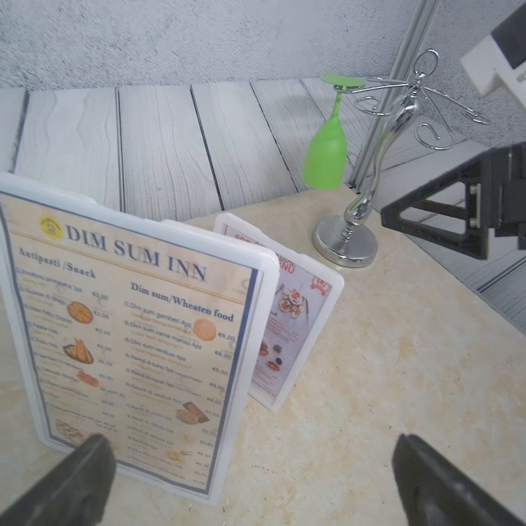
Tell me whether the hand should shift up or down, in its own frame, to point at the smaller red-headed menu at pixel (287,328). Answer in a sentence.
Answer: In the tool frame, the vertical direction toward the smaller red-headed menu at pixel (287,328) is down.
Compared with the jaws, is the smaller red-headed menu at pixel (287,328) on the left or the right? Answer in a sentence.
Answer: Relative to my fingers, the smaller red-headed menu at pixel (287,328) is on my right.
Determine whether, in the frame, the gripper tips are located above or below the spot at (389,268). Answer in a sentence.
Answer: The gripper tips appear below the spot at (389,268) in the frame.
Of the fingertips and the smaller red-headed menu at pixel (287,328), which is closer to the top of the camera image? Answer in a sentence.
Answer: The smaller red-headed menu at pixel (287,328) is closer to the top edge than the fingertips.
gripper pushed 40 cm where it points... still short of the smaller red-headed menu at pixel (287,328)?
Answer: no
